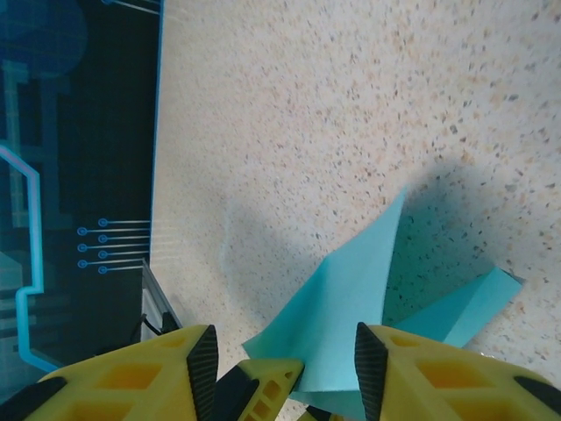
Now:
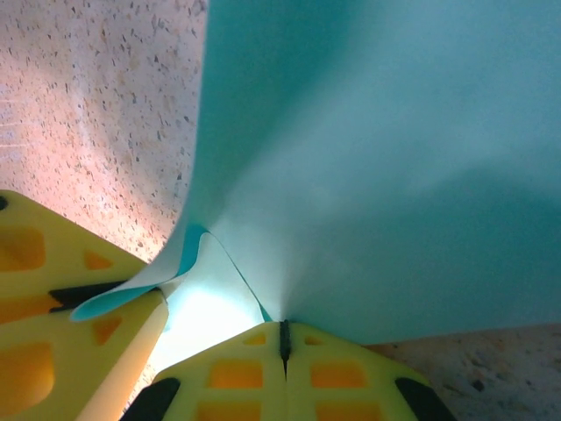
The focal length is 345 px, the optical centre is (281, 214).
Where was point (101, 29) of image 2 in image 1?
[287, 269]
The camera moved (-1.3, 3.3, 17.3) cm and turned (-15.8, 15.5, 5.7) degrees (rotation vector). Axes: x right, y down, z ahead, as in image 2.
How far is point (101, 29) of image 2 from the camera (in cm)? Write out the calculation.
Match in image 1: (287, 269)
Lens distortion: small
Corrected for the turn = (287, 269) rotated by (15.8, -15.5, -5.7) degrees = (192, 177)
Disparity in y = 177 - 29 = 148 px
Pixels from centre = 177 - 214 = -37 px
Depth = (focal length * move down - pixels from centre * move ahead) / disparity = (345 * 3.3 - (-37) * 17.3) / 148 = (1138.5 - (-640.1)) / 148 = 1778.6 / 148 = 12.0 cm
